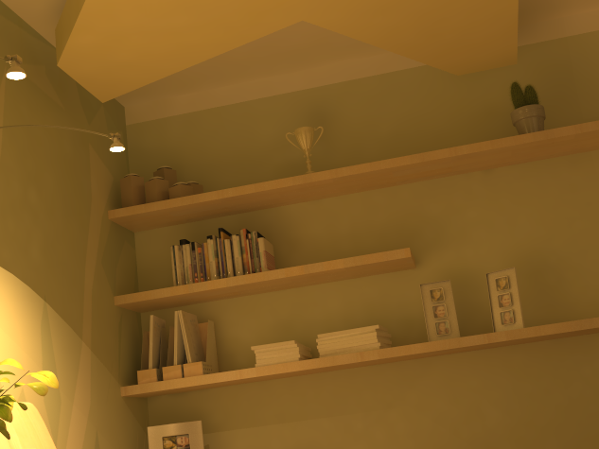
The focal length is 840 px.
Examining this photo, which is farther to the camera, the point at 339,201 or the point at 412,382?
the point at 339,201

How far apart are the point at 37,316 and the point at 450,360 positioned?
5.76 ft

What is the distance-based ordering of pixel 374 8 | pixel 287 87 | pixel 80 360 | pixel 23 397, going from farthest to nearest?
1. pixel 287 87
2. pixel 80 360
3. pixel 374 8
4. pixel 23 397

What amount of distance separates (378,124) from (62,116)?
1447 millimetres

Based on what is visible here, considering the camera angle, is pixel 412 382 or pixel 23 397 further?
pixel 412 382

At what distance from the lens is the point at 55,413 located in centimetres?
305

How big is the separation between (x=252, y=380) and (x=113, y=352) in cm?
62

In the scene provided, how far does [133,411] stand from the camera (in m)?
3.75

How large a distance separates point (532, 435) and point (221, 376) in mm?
1334

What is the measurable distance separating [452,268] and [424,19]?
1149 mm

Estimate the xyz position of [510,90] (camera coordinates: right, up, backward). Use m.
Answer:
(0.93, 0.59, -3.70)

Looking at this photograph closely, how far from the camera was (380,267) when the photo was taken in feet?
12.1

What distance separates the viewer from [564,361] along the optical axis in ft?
11.8

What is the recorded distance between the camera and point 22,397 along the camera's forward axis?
285cm

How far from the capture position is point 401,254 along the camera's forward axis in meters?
3.52

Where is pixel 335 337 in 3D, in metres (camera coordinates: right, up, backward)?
(0.15, -0.48, -3.58)

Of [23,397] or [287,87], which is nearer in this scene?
[23,397]

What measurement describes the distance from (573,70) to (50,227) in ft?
7.92

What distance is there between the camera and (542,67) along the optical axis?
12.7 ft

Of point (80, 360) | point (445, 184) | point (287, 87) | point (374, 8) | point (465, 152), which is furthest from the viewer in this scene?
point (287, 87)

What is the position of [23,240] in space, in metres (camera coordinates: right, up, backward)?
(-1.00, -0.06, -3.03)

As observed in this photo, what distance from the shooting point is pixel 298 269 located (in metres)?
3.60

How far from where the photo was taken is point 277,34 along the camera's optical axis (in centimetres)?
372
